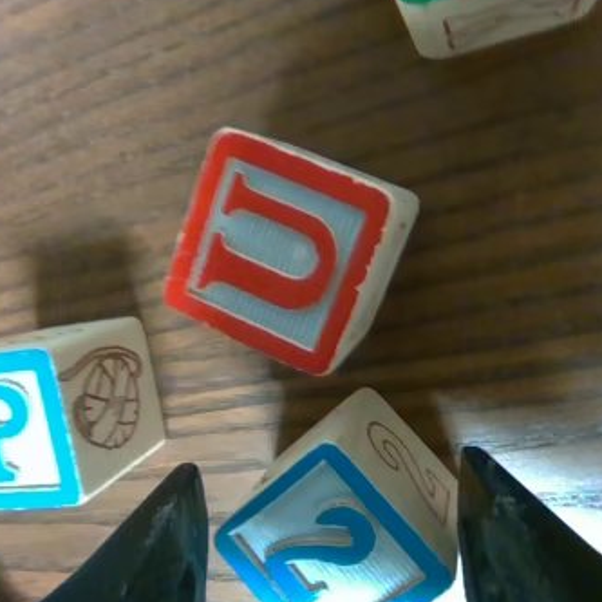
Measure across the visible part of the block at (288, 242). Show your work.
Actual size ≈ 3.0 cm
Edges: (249, 346), (321, 158)
Size in pixels = √((321 − 249)² + (346 − 158)²) = 201 px
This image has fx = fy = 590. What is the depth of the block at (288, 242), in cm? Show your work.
Depth = focal length × actual size ÷ size in pixels = 590 × 3.0 ÷ 201 = 8.8 cm
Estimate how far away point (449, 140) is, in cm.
10.7
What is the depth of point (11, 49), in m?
0.130
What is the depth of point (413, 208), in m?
0.105
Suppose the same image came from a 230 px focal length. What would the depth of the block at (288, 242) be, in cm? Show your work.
Depth = focal length × actual size ÷ size in pixels = 230 × 3.0 ÷ 201 = 3.4 cm
